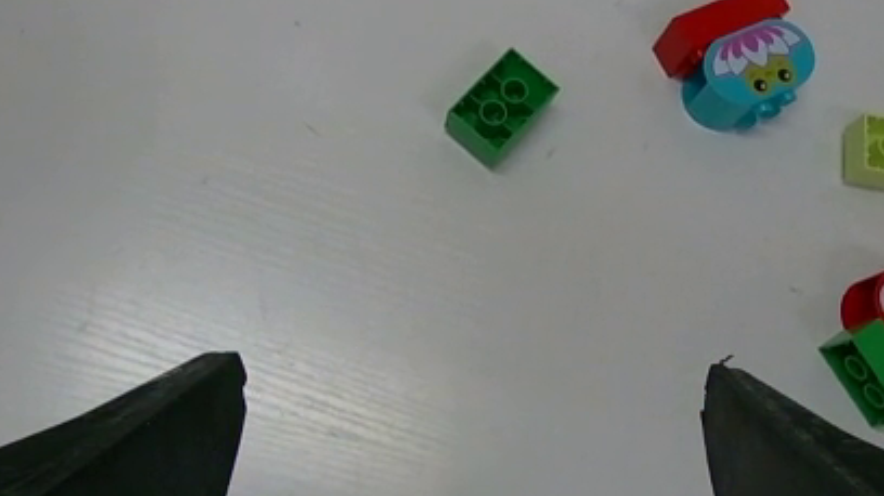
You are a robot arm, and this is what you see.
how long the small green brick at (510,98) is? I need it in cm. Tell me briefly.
Measured end to end, the small green brick at (510,98) is approximately 5.1 cm.
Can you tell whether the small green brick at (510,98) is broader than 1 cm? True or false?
True.
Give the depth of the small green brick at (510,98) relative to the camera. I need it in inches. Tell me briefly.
The small green brick at (510,98) lies at roughly 16.4 in from the camera.
